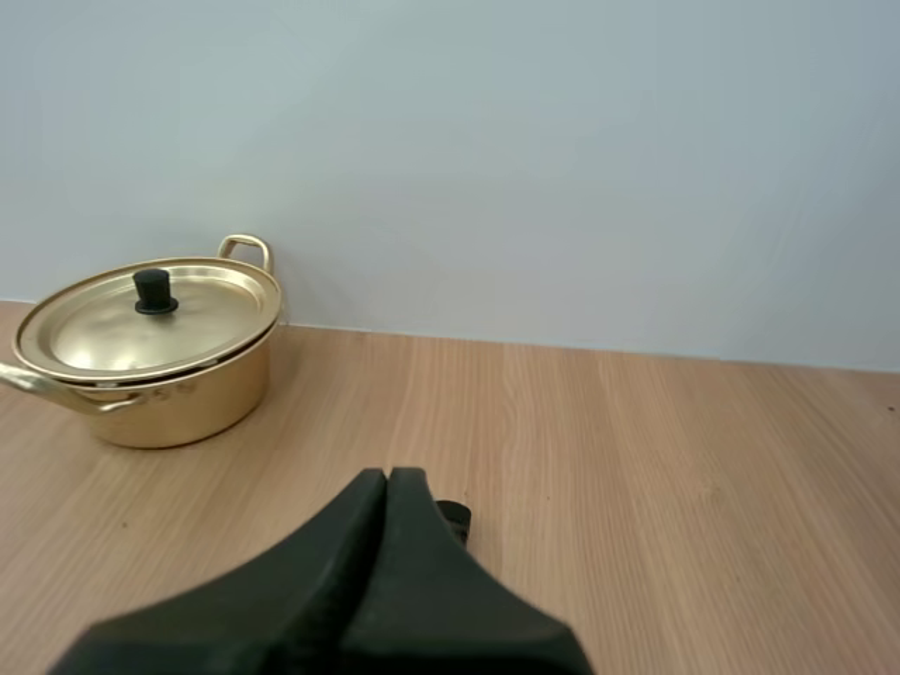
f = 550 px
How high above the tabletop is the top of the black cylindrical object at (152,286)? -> Its top is 10.1 centimetres up.
